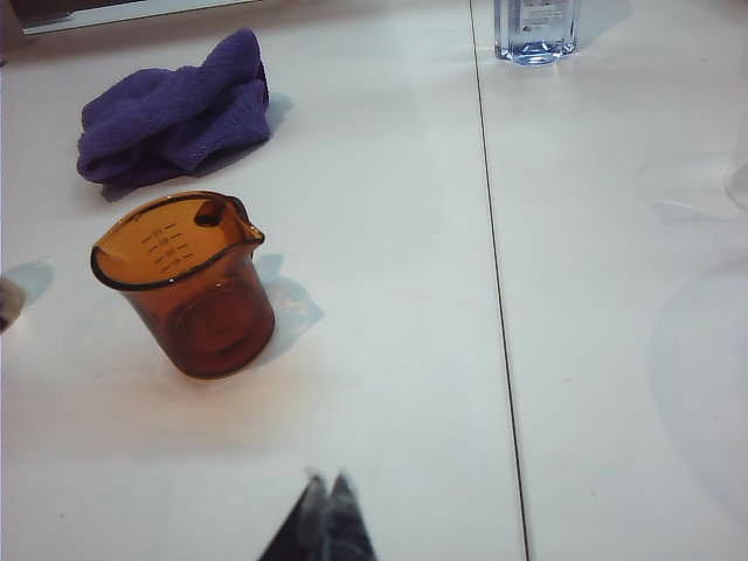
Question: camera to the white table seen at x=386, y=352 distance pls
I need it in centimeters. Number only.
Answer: 22.9

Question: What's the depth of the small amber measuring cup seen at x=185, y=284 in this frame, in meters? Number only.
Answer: 0.193

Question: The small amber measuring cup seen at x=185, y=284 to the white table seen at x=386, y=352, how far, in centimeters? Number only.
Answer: 8.7

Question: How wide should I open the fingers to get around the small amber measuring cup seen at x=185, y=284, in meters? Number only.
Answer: 0.058

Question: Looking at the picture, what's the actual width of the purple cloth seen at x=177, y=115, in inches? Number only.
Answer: 5.3

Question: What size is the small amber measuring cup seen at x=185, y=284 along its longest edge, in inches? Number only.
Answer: 3.2

